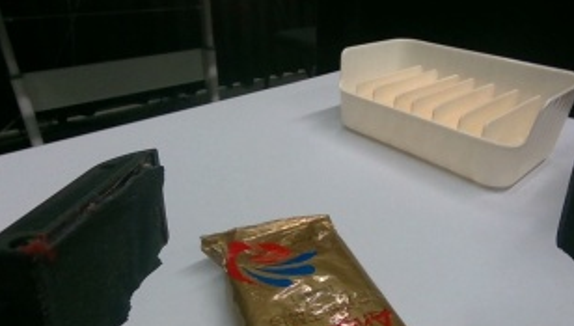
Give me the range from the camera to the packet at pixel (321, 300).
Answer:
Close to 22.4cm.
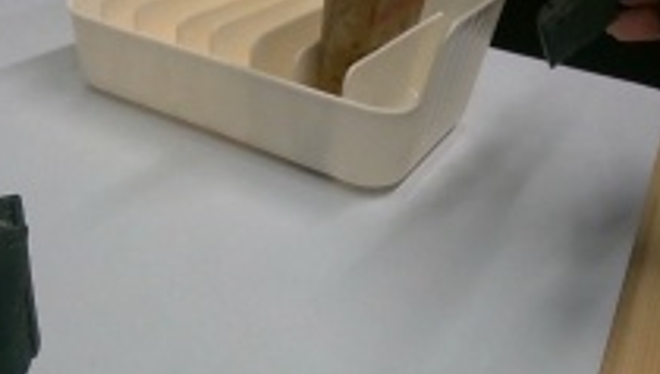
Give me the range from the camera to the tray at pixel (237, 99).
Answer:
Close to 35.0cm.
